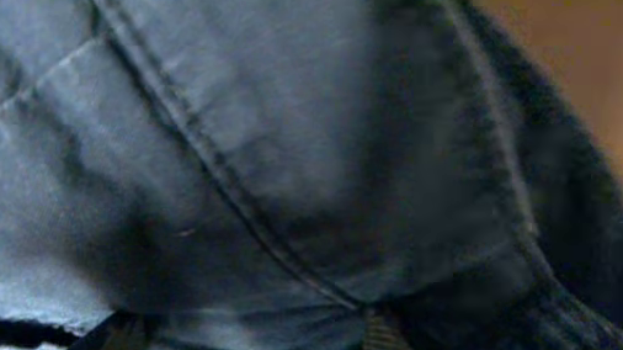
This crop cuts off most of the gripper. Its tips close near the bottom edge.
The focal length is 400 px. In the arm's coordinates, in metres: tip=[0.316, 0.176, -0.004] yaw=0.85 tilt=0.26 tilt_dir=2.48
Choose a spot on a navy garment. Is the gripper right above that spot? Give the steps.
Navy garment: at (244, 153)
Spot straight below the gripper: (251, 329)
Offset right in the image ≈ -0.002 m
Offset up in the image ≈ 0.043 m
Image right, in the arm's axes = (cos(yaw), sin(yaw)) = (cos(0.85), sin(0.85)) = (0.660, 0.751)
Image up, in the arm's axes = (-sin(yaw), cos(yaw)) = (-0.751, 0.660)
Move = offset right · image right + offset up · image up = -0.002 · (0.660, 0.751) + 0.043 · (-0.751, 0.660) = (-0.034, 0.027) m
Goal = tip + move = (0.316, 0.176) + (-0.034, 0.027) = (0.282, 0.203) m
Length of the move = √((-0.034)² + 0.027²) = 0.043 m
Lined up (within 0.02 m)? 0.043 ≥ 0.02, so no
